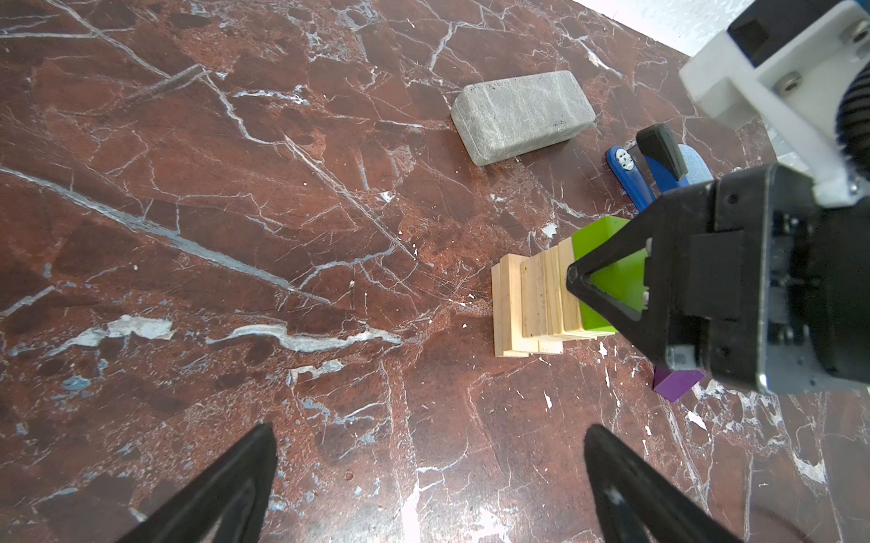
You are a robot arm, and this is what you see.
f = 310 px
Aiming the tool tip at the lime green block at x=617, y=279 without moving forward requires 0.108 metres to the right and 0.004 metres up.
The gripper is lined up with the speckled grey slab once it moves 0.084 metres to the right and 0.080 metres up.
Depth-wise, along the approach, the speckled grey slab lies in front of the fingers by 0.268 metres.
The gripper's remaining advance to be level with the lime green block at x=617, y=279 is 0.092 metres.
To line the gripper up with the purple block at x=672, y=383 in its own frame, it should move 0.243 metres to the right and 0.144 metres down.
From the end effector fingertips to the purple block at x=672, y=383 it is 0.325 metres.
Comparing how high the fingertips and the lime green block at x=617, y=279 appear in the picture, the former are lower.
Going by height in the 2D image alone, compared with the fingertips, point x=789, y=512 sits lower.
